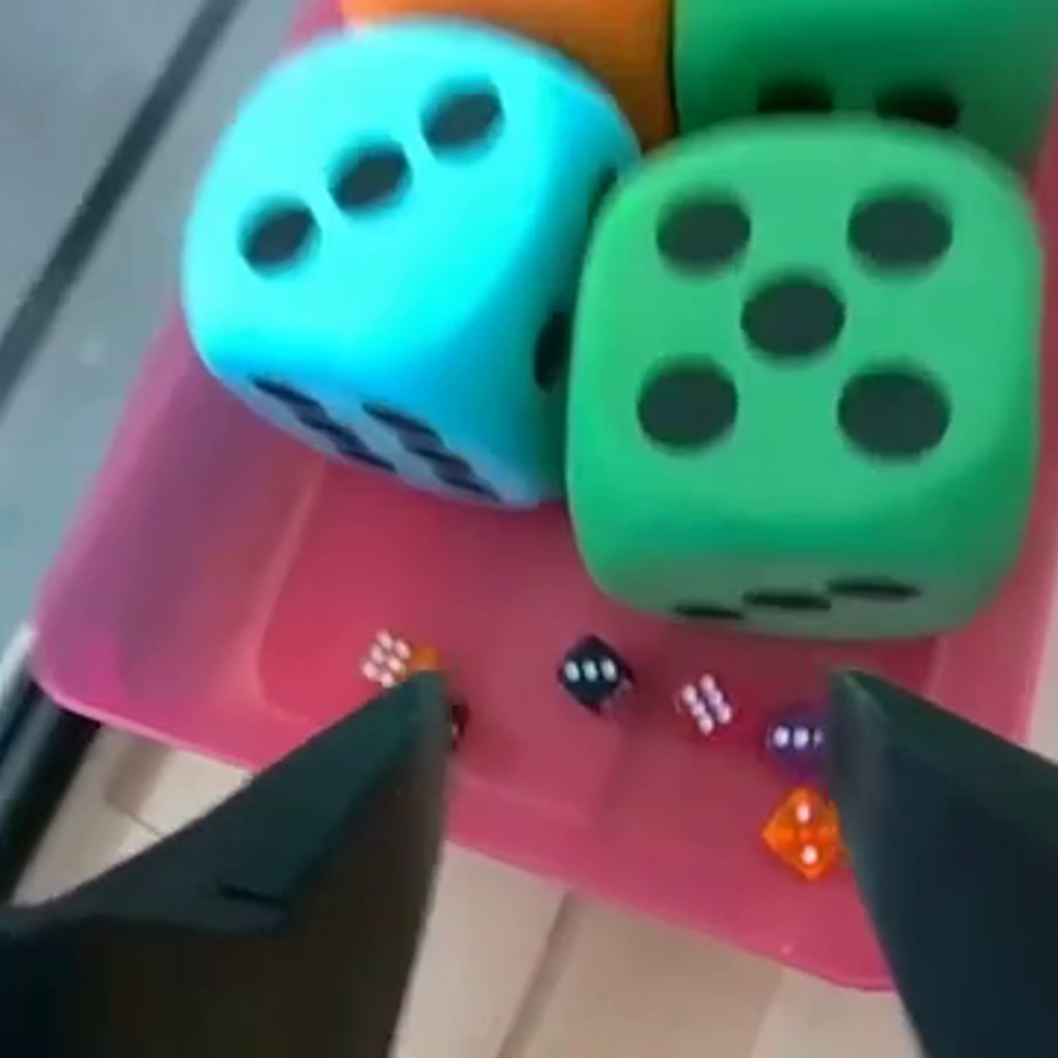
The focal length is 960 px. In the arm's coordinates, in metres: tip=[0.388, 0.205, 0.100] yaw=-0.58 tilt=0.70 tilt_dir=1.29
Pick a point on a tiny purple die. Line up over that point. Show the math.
Tiny purple die: at (797, 730)
Going straight down, the gripper lands at: (726, 776)
Gap right in the image ≈ 0.016 m
Gap up in the image ≈ 0.010 m
Image right, in the arm's axes = (cos(yaw), sin(yaw)) = (cos(-0.58), sin(-0.58)) = (0.836, -0.548)
Image up, in the arm's axes = (-sin(yaw), cos(yaw)) = (0.548, 0.836)
Move = gap right × image right + gap up × image up = 0.016 × (0.836, -0.548) + 0.010 × (0.548, 0.836) = (0.019, 0.000) m
New position = tip + move = (0.388, 0.205) + (0.019, 0.000) = (0.407, 0.205) m
Distance to move = √(0.019² + 0.000²) = 0.019 m
Lined up to begin with (within 0.02 m)? 0.019 < 0.02, so yes
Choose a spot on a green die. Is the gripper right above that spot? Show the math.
Green die: at (803, 386)
Going straight down, the gripper lands at: (726, 776)
Gap right in the image ≈ 0.022 m
Gap up in the image ≈ 0.055 m
Image right, in the arm's axes = (cos(yaw), sin(yaw)) = (cos(-0.58), sin(-0.58)) = (0.836, -0.548)
Image up, in the arm's axes = (-sin(yaw), cos(yaw)) = (0.548, 0.836)
Move = gap right × image right + gap up × image up = 0.022 × (0.836, -0.548) + 0.055 × (0.548, 0.836) = (0.049, 0.034) m
New position = tip + move = (0.388, 0.205) + (0.049, 0.034) = (0.437, 0.239) m
Distance to move = √(0.049² + 0.034²) = 0.060 m
Lined up (within 0.02 m)? 0.060 ≥ 0.02, so no
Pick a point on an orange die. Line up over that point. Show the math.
Orange die: at (803, 824)
Going straight down, the gripper lands at: (726, 776)
Gap right in the image ≈ 0.017 m
Gap up in the image ≈ -0.011 m
Image right, in the arm's axes = (cos(yaw), sin(yaw)) = (cos(-0.58), sin(-0.58)) = (0.836, -0.548)
Image up, in the arm's axes = (-sin(yaw), cos(yaw)) = (0.548, 0.836)
Move = gap right × image right + gap up × image up = 0.017 × (0.836, -0.548) + (-0.011) × (0.548, 0.836) = (0.008, -0.019) m
New position = tip + move = (0.388, 0.205) + (0.008, -0.019) = (0.396, 0.186) m
Distance to move = √(0.008² + (-0.019)²) = 0.021 m
Lined up to begin with (within 0.02 m)? 0.021 ≥ 0.02, so no
